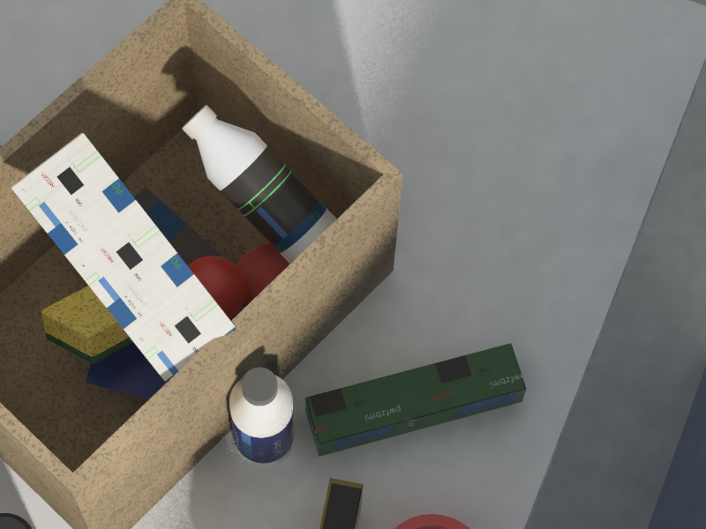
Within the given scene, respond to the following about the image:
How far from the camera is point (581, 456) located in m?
2.661

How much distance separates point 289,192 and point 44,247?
0.279 metres

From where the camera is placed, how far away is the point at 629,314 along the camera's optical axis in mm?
2742

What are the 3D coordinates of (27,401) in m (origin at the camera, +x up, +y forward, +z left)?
(-0.126, 1.733, 0.297)

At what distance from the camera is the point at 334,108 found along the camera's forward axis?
1854mm

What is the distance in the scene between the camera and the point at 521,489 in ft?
5.622

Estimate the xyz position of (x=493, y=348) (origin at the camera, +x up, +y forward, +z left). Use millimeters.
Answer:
(-77, 1721, -128)

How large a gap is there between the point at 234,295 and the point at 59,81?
35.9cm

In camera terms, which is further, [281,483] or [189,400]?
[281,483]

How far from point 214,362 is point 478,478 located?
31.1 centimetres

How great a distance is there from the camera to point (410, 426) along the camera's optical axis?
1.714 metres

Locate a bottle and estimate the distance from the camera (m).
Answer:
[259, 184], 1.626 m

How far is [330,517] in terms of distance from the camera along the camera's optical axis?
5.282ft

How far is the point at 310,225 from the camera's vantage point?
1.636 meters

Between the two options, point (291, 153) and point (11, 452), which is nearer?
point (11, 452)

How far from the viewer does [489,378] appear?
171.0 centimetres

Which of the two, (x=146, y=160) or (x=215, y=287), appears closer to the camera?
(x=215, y=287)

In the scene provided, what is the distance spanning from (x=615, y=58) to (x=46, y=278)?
59.8cm
